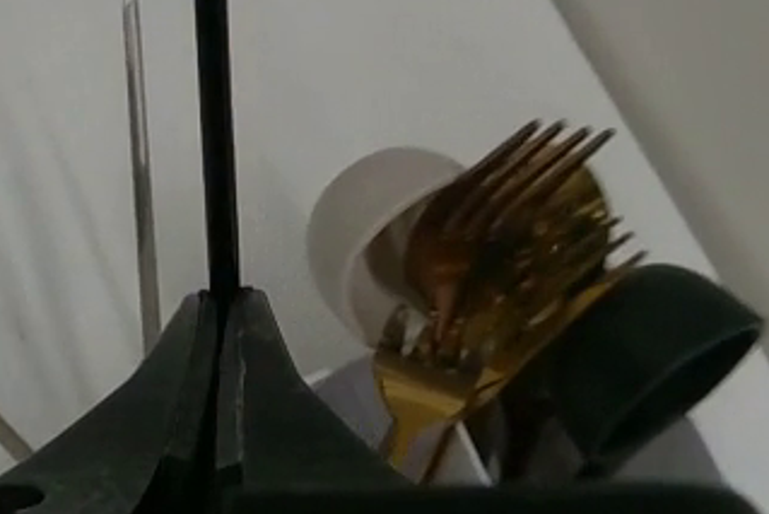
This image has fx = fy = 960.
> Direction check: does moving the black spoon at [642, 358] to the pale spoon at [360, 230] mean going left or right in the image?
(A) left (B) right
(A)
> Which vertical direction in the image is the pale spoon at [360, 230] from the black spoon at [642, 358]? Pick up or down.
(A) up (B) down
(A)
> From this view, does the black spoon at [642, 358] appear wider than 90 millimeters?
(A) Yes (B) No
(B)
